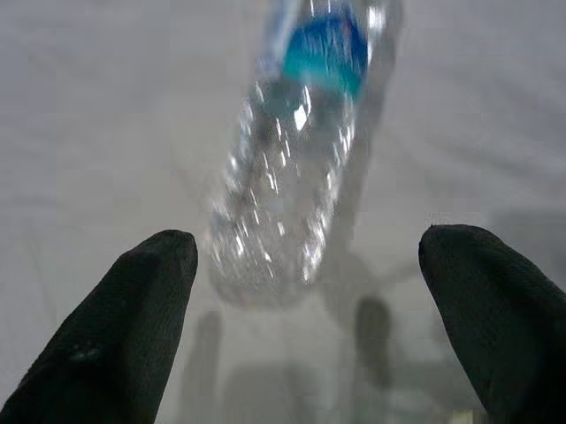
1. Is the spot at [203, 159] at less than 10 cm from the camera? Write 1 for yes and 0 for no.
0
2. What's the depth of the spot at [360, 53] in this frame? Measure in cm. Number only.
18.4
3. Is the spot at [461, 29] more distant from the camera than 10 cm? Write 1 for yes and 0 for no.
1
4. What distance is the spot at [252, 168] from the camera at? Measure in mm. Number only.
198
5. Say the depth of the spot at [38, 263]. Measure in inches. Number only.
8.9
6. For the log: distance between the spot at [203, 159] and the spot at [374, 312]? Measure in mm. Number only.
125
